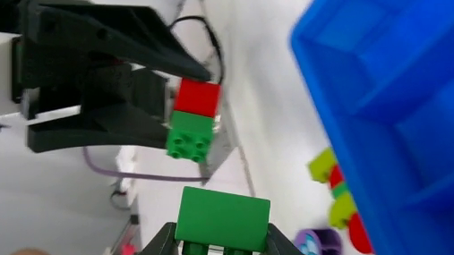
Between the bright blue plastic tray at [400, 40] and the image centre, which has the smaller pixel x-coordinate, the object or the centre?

the centre

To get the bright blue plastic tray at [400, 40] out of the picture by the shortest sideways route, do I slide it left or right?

right

